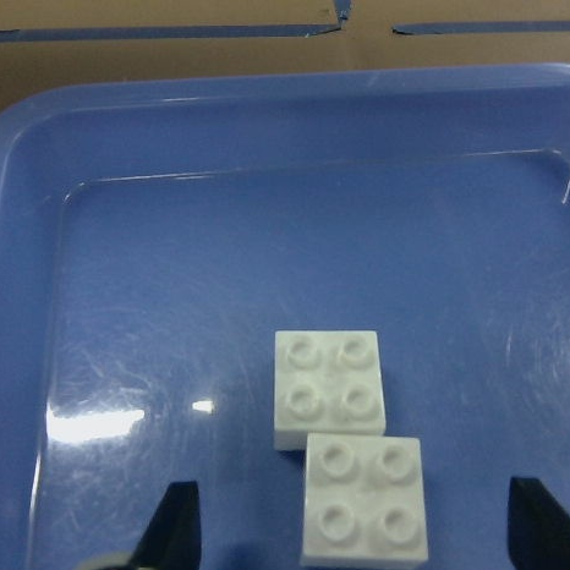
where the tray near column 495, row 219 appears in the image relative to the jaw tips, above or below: Above
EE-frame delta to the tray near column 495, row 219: Right 64 millimetres, up 79 millimetres, forward 82 millimetres
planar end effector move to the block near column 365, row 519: Right 3 millimetres, down 0 millimetres
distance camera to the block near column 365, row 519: 149 millimetres
